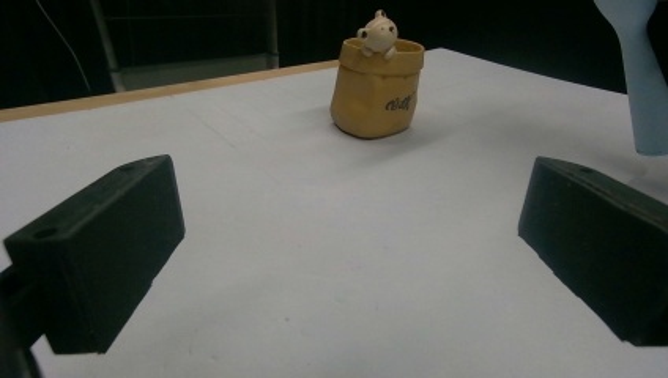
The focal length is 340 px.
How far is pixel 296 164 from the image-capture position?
276mm

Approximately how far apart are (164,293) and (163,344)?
0.090ft

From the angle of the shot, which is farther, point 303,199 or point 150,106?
point 150,106

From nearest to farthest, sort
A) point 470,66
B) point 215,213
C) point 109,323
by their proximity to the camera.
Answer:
point 109,323, point 215,213, point 470,66

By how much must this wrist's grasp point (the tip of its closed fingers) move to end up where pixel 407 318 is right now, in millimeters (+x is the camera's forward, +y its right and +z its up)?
(54, 30, -66)

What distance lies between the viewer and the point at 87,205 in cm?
6.1

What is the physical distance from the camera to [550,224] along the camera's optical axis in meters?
0.082

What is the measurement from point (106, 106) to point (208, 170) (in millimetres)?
186

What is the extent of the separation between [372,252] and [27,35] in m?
1.630

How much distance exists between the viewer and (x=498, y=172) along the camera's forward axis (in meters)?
0.285

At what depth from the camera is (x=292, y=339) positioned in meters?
0.150

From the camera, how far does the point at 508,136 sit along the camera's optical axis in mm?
348

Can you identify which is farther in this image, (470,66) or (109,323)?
(470,66)

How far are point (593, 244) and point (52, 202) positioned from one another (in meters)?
0.275

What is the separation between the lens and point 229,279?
6.89 inches

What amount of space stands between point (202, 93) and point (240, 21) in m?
1.487

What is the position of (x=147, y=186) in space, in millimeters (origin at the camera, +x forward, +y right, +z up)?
(73, -40, 1)

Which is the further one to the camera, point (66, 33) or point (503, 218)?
point (66, 33)

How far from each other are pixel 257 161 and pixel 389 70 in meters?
0.135

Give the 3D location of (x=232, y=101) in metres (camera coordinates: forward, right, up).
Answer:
(0.384, -0.115, 0.099)

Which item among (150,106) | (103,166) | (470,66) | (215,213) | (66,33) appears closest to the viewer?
(215,213)

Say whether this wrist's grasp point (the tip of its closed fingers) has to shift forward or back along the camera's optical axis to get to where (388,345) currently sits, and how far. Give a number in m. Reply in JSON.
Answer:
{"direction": "forward", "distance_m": 0.042}

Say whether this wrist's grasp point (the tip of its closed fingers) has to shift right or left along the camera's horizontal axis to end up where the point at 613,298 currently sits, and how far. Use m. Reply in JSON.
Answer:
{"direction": "right", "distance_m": 0.050}

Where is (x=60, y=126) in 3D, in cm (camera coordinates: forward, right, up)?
(30.8, -24.9, 5.7)

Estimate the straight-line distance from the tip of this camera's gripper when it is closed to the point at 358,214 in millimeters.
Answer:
121

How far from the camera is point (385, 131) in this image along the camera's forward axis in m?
0.320

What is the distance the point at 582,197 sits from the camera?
0.074 metres
